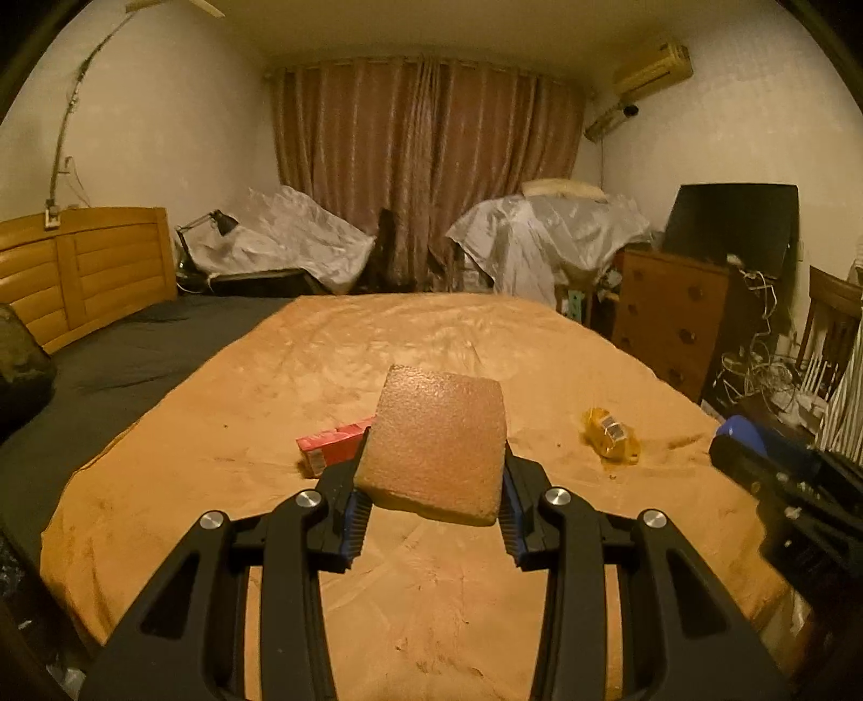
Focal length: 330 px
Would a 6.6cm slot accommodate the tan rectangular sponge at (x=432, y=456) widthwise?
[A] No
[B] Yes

B

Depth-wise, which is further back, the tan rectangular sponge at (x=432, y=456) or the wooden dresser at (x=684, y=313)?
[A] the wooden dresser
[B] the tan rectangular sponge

A

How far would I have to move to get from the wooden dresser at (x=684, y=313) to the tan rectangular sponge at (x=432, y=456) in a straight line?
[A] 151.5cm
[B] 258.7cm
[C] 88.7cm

A

